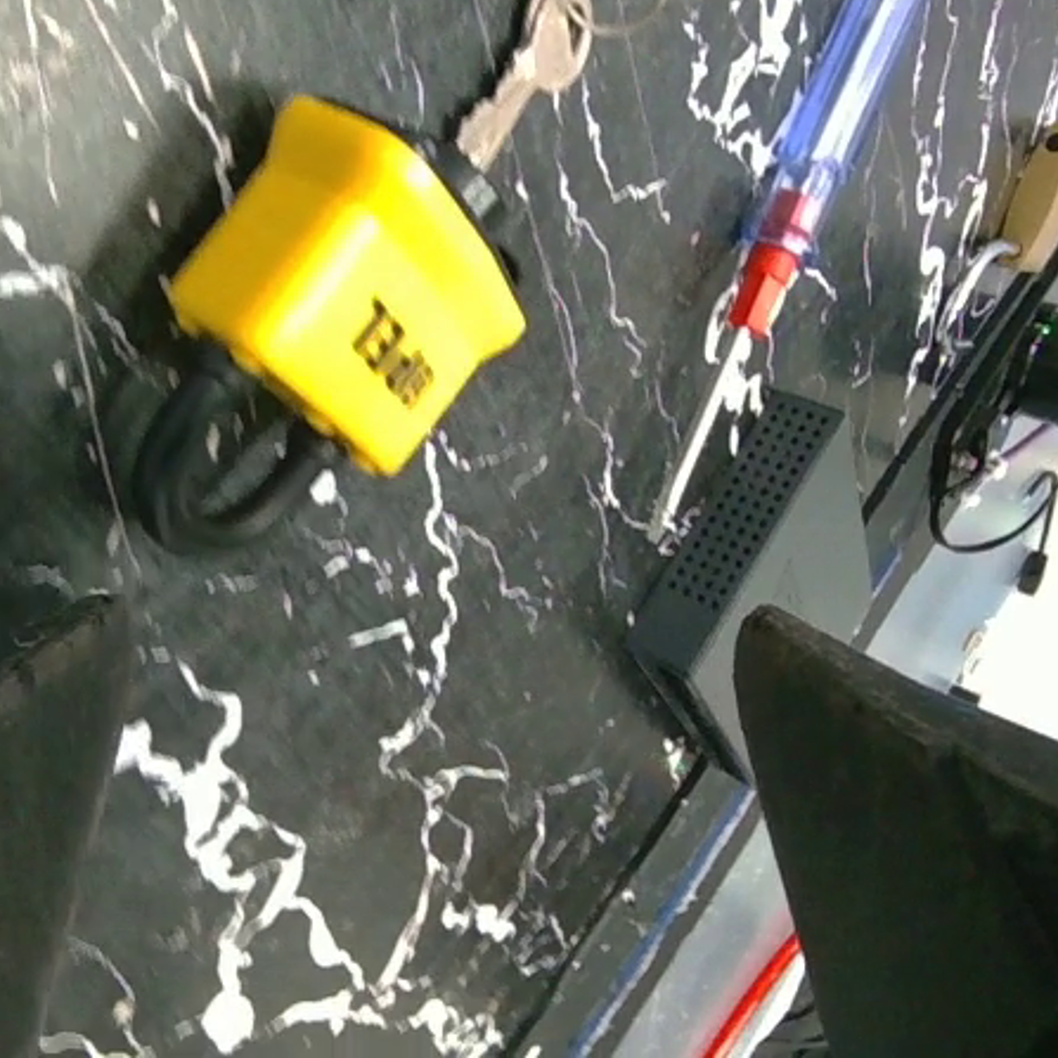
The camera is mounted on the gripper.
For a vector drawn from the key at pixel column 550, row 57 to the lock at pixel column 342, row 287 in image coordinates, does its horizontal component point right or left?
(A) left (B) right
A
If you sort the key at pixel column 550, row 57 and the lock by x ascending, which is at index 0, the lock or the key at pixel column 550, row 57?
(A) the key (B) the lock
B
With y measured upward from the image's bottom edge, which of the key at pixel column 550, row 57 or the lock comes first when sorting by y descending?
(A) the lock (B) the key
B
